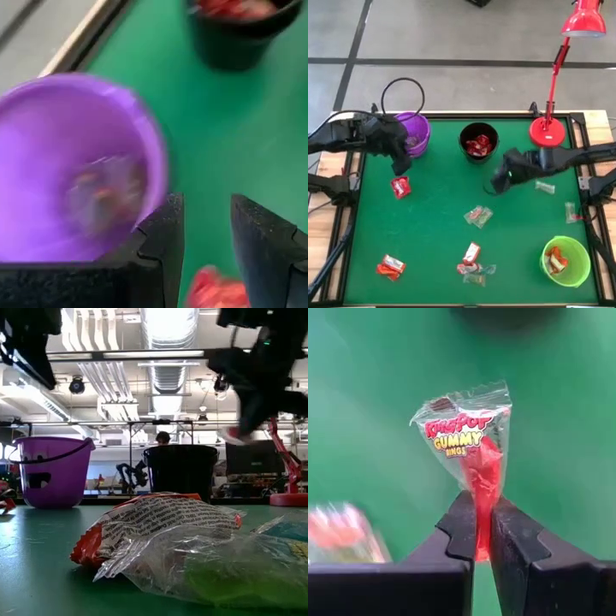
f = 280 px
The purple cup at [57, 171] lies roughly 25.4 cm from the fingertips.
